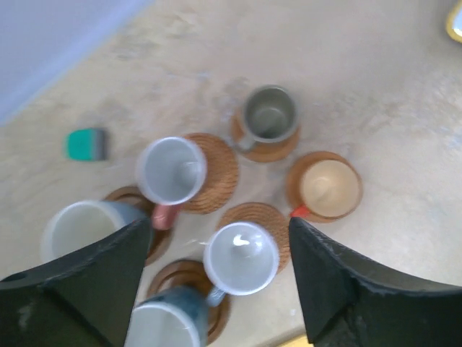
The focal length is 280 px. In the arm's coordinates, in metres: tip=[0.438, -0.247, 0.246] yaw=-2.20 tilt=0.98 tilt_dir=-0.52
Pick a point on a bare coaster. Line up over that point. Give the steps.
Bare coaster: pixel (260, 213)
Spot straight below the gripper: (244, 220)
Offset right in the picture ≈ 0.012 m
Offset up in the picture ≈ 0.007 m
Picture right, in the arm's axes = (cos(yaw), sin(yaw)) = (cos(-2.20), sin(-2.20)) = (-0.589, -0.808)
Picture up, in the arm's axes = (-sin(yaw), cos(yaw)) = (0.808, -0.589)
Move = offset right × picture right + offset up × picture up = 0.012 × (-0.589, -0.808) + 0.007 × (0.808, -0.589) = (-0.001, -0.014) m
Target = tip + move = (0.438, -0.247) + (-0.001, -0.014) = (0.437, -0.261) m
Distance to move = √((-0.001)² + (-0.014)²) = 0.014 m
Lined up before moving (within 0.02 m)? 0.014 < 0.02, so yes
